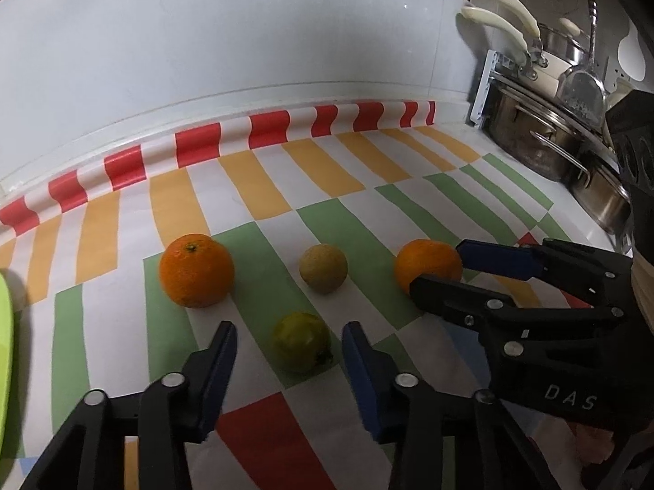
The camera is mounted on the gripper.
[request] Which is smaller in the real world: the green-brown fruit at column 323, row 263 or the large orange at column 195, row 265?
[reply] the green-brown fruit
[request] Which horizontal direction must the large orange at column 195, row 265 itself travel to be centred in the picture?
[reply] right
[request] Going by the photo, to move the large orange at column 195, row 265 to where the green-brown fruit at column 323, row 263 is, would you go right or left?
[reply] right
